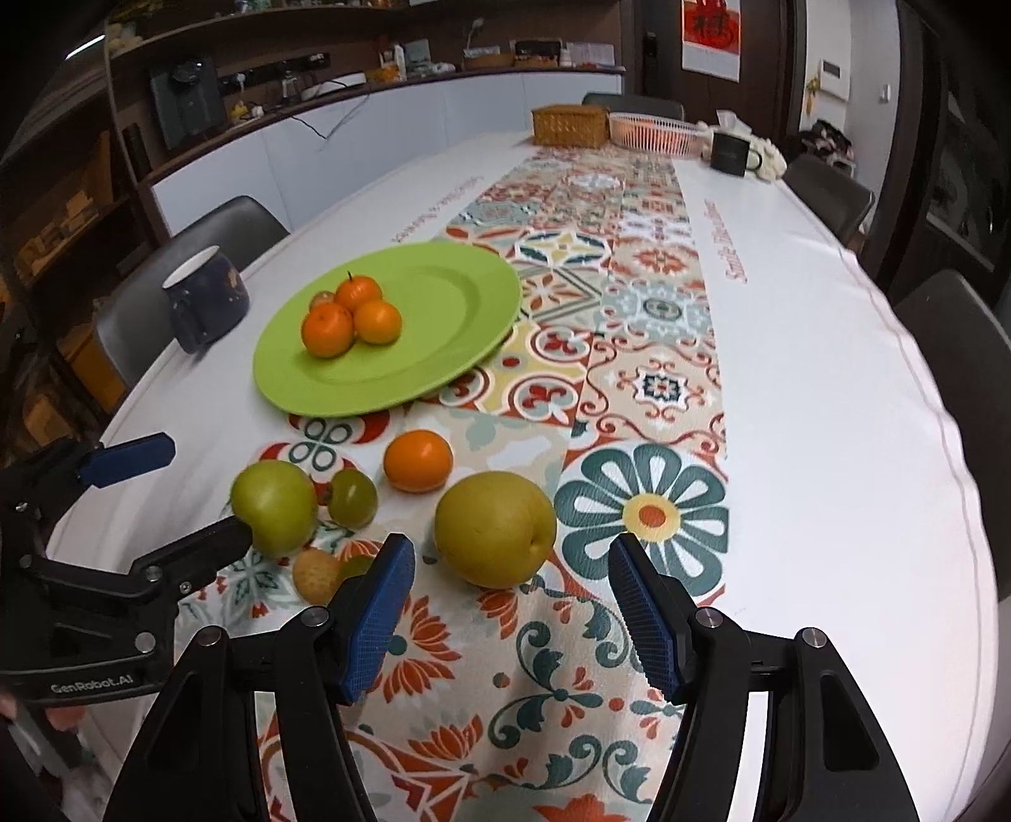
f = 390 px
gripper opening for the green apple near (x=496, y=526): 4.7cm
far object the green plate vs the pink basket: the pink basket
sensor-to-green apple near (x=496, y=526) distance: 14.1cm
